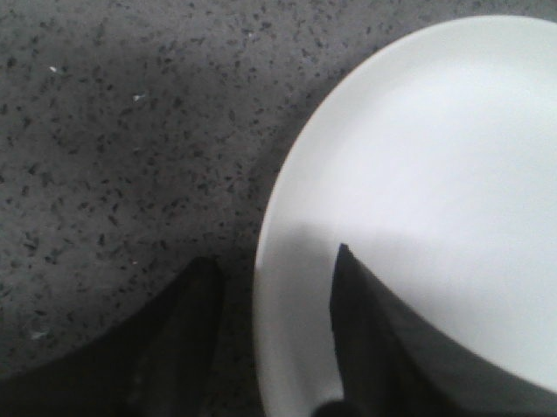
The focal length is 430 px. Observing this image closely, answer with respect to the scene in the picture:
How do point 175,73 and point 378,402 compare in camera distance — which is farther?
point 175,73

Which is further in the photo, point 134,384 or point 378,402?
point 378,402

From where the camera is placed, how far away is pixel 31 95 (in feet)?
0.422

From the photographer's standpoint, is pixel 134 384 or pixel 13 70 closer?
pixel 134 384

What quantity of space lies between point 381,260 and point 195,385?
0.075 meters

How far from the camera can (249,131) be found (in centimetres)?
14.3

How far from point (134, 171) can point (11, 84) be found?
0.144 feet

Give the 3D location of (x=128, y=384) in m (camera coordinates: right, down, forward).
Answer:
(-0.022, 0.026, 0.066)

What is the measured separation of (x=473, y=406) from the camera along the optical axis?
6.1cm

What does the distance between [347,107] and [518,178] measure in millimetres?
78

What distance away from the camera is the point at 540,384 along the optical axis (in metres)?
0.157

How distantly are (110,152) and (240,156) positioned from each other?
40 mm

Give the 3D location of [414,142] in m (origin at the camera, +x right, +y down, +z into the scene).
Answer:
(0.048, -0.024, 0.152)

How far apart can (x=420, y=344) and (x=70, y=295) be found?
0.097m

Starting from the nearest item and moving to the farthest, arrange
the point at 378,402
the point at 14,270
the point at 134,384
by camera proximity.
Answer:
the point at 134,384 < the point at 378,402 < the point at 14,270

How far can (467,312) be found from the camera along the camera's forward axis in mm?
153

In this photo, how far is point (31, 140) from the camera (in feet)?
0.418

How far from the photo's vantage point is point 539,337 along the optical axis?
0.159m

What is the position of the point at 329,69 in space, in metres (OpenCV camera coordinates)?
(0.018, -0.050, 0.152)

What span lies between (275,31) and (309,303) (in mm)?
93

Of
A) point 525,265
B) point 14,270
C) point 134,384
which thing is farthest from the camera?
point 525,265

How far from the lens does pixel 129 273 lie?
0.427 ft

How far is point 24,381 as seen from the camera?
65mm
